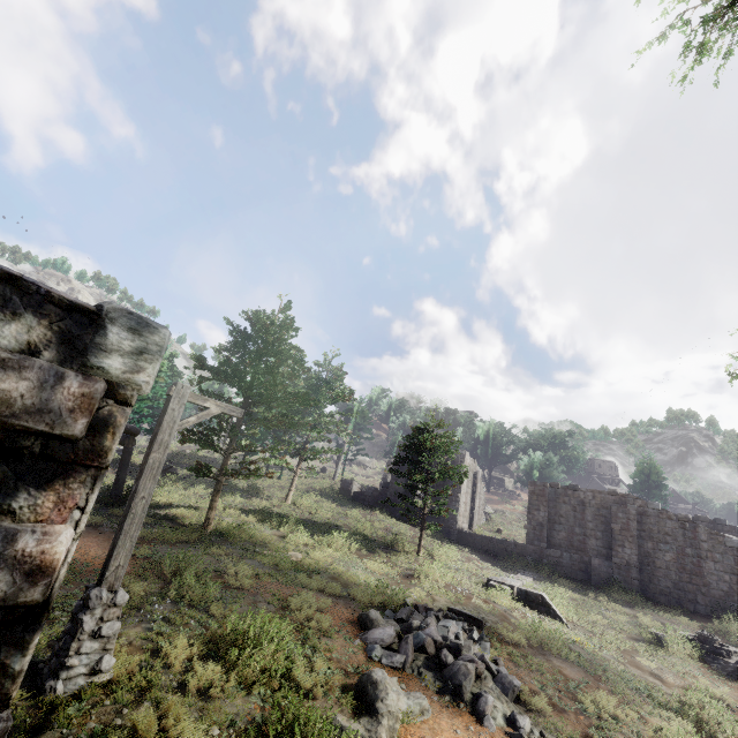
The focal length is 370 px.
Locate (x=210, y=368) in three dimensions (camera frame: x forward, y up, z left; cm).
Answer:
(1691, 3, 726)

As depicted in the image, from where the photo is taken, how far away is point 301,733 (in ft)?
17.4

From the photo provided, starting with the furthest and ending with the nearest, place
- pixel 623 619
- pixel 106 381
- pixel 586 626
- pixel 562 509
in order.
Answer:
pixel 562 509 → pixel 623 619 → pixel 586 626 → pixel 106 381

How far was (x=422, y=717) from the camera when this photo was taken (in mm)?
6688

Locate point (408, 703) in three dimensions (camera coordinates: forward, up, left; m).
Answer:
(6.64, -6.03, -0.72)

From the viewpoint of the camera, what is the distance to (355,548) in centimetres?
1759

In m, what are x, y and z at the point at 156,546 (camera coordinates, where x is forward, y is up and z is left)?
(12.35, -5.92, 7.12)

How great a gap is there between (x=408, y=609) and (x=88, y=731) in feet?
29.6

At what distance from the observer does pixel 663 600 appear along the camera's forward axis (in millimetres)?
21406

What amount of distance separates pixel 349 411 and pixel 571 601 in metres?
31.9

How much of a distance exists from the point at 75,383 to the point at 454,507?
29.3m

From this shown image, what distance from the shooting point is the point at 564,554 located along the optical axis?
964 inches

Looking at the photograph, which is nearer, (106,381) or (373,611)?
(106,381)

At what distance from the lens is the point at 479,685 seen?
8.51 metres

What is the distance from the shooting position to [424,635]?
30.8 feet

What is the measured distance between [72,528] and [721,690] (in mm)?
19782

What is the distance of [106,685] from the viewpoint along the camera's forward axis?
568 cm

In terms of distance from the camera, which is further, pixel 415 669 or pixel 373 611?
pixel 373 611

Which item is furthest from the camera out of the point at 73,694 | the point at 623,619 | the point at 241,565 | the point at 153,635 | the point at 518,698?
the point at 623,619

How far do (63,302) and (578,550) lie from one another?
97.7ft

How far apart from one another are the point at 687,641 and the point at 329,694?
1724 centimetres

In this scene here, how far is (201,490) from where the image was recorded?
22.7 meters
